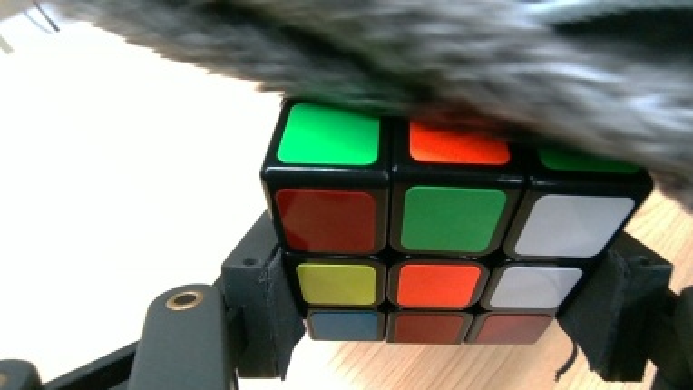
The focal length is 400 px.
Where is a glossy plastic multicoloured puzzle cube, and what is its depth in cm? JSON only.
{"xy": [447, 229], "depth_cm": 7.4}
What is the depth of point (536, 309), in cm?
9.4
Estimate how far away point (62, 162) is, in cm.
25.4
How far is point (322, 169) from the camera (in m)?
0.064
